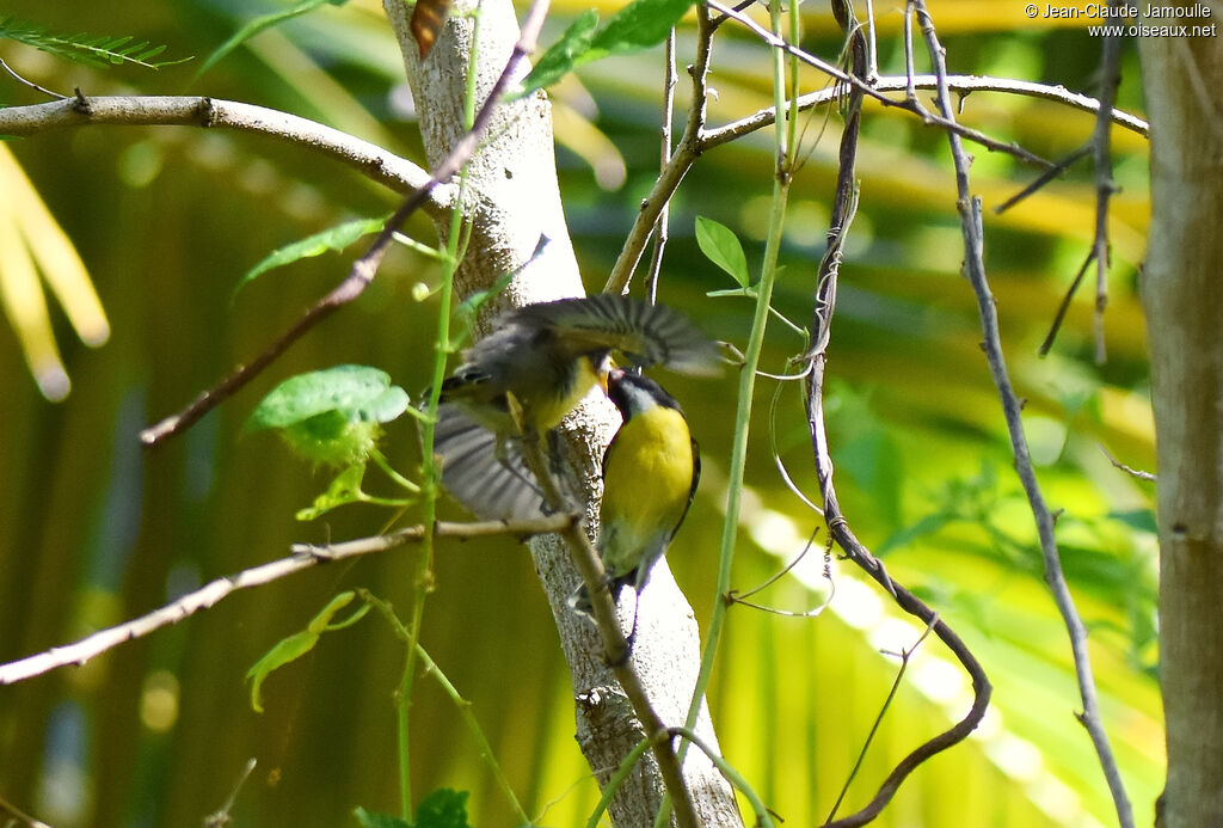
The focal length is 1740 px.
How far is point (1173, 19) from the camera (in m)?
0.568
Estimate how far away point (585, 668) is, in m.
0.808
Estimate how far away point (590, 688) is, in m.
0.800
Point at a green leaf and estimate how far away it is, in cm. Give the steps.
Pixel: (330, 399)
Edge pixels: (251, 414), (404, 391)
Apparent size = √((404 - 251)² + (414 - 391)²) = 155 px
True size ≈ 4.9 cm
Depth = focal length × true size / apparent size = 1740 × 4.9 / 155 = 55.0 cm
